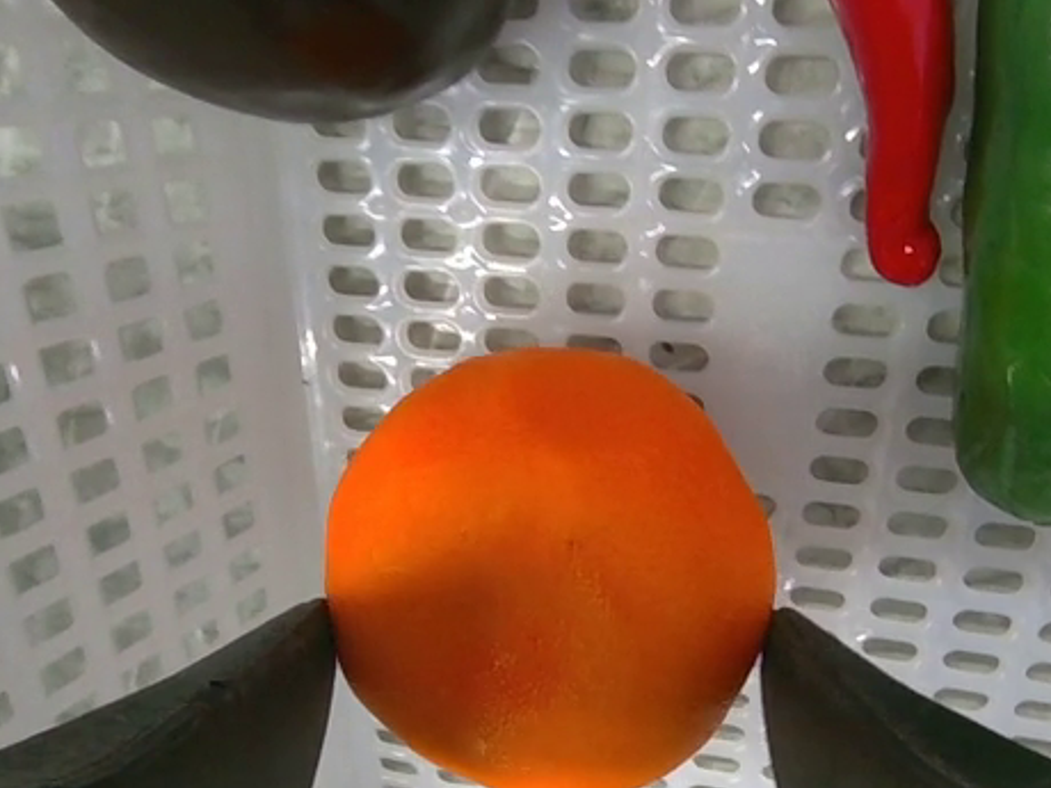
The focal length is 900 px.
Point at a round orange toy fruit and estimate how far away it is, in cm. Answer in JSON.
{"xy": [549, 560], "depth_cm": 12.4}
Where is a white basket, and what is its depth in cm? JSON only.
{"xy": [103, 282], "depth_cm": 14.2}
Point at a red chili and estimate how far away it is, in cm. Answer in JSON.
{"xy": [894, 17], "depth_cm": 11.8}
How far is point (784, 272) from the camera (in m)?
0.153
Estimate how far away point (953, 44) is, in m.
0.122
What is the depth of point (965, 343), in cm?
13.3
